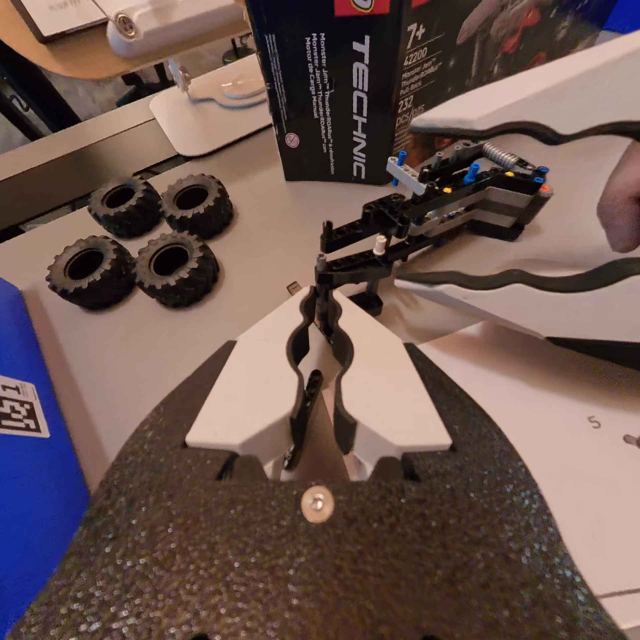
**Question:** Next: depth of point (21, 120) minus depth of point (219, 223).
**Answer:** 100.2 centimetres.

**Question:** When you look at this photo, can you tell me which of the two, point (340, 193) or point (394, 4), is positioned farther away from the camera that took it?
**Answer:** Point (340, 193).

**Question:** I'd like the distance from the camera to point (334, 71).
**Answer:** 16.9 centimetres.

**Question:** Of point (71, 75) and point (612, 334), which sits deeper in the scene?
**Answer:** Point (71, 75).

